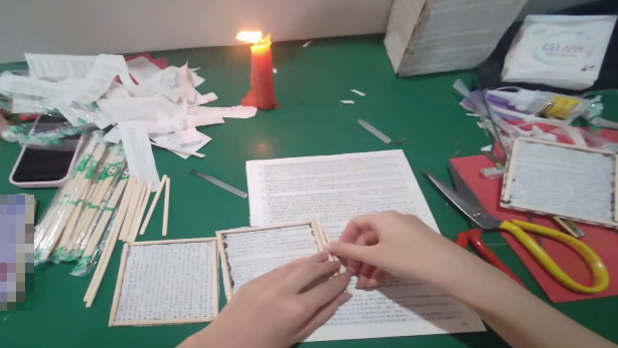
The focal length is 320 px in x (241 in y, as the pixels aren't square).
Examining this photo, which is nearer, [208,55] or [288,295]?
[288,295]

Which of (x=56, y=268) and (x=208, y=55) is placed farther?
(x=208, y=55)

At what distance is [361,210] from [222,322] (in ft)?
0.663

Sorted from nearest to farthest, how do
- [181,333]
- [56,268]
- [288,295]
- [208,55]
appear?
1. [288,295]
2. [181,333]
3. [56,268]
4. [208,55]

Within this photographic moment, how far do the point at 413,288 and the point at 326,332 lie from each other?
95 millimetres

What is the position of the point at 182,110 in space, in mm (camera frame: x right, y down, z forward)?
(-175, -114, 445)

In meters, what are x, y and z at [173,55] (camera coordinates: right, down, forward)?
(-0.224, -0.251, 0.545)

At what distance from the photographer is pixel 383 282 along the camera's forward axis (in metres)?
0.283

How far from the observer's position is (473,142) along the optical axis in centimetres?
43.2

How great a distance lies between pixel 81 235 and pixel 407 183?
36.3 centimetres

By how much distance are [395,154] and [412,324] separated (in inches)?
9.58

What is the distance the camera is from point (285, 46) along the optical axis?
571 millimetres

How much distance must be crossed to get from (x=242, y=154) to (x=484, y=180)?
0.276 meters

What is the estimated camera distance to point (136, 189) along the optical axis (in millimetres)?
349

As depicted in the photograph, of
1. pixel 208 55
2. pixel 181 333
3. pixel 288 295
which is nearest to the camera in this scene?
pixel 288 295

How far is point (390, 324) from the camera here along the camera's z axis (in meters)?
0.259

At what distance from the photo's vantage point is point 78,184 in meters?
0.333

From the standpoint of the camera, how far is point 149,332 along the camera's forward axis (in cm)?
24.1

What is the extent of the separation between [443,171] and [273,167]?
0.192 metres

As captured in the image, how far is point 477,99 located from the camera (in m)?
0.468

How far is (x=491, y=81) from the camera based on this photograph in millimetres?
489

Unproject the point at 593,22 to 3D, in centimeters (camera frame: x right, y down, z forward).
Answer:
(33.0, -22.8, 48.7)

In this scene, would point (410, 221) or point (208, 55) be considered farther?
point (208, 55)
